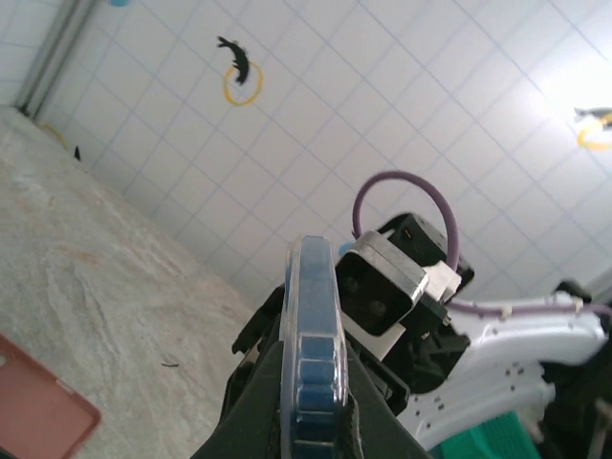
What's the depth of the spot at pixel [332, 90] in this frame, in millimeters? No need to be exact.
Roughly 652 millimeters.
How far apart are the spot at pixel [204, 324] and the spot at pixel [585, 315] in real space, point to point, in millimeters? No need to be exact.
Roughly 504 millimeters.
closer to camera: the spot at pixel [379, 364] or the spot at pixel [574, 62]?
The spot at pixel [379, 364].
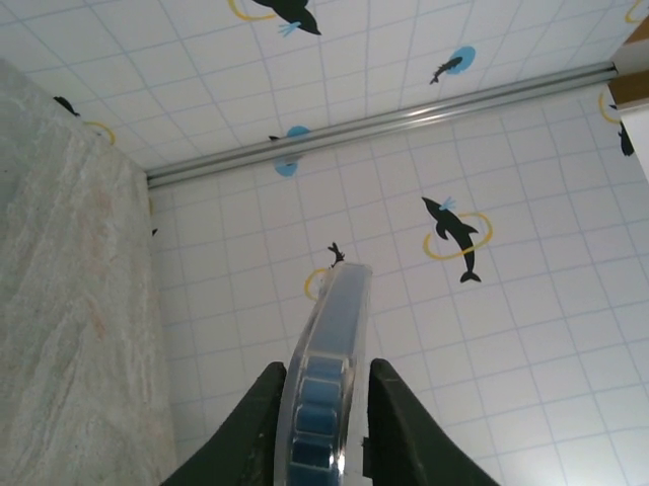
What's the depth of the spot at pixel [255, 21] in this frame, in millimeters? No need to be exact.
Roughly 513 millimeters.
How far apart are the spot at pixel [596, 135] and the spot at pixel [487, 204] in real space, point to point, in millimeters? No need to be exact.
Roughly 265 millimeters.
closer to camera: the spot at pixel [487, 204] or the spot at pixel [476, 17]?
The spot at pixel [476, 17].
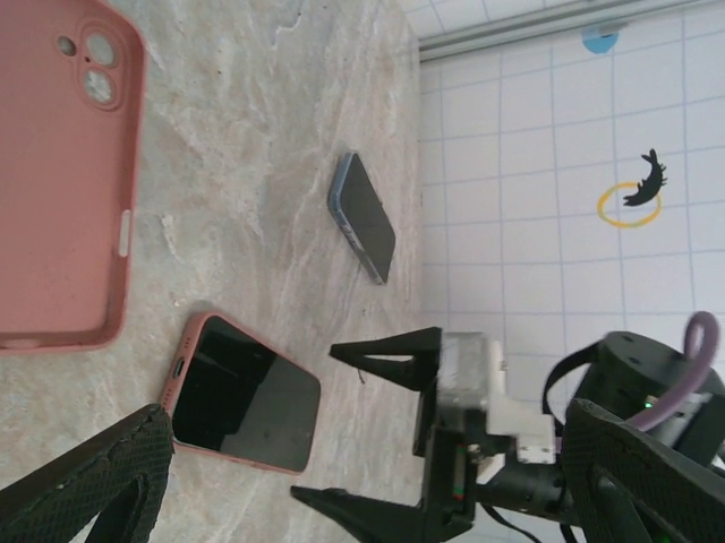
What's the depth of the spot at pixel [414, 477] in this frame, in millimeters? No need to be exact.
Roughly 618 millimeters.
How far apart are the spot at pixel [606, 438] and the spot at pixel [84, 411] in real space, point to point, in millimeters? No need to be exact.
Roughly 199 millimeters.
closer to camera: the spot at pixel [258, 378] or the spot at pixel [303, 220]?
The spot at pixel [258, 378].
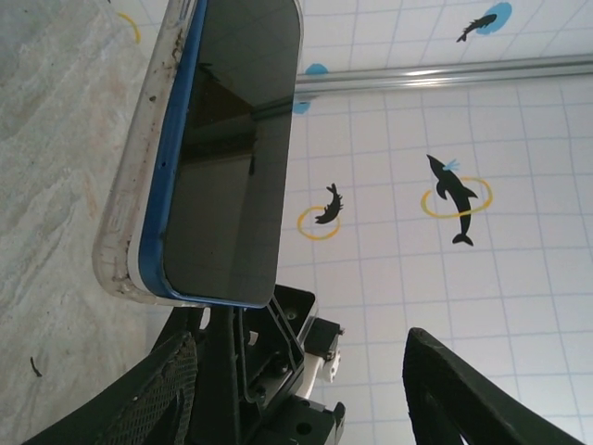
What's the depth of the spot at pixel [554, 276] in this frame, in millimeters? No need to be exact.
Roughly 649 millimeters.
How far apart are the spot at pixel [345, 205] and the spot at pixel [366, 86] in real space, point to point, in millimeters? No need to be exact.
Roughly 249 millimeters.
closer to camera: the spot at pixel [279, 328] or the spot at pixel [345, 205]?
The spot at pixel [279, 328].
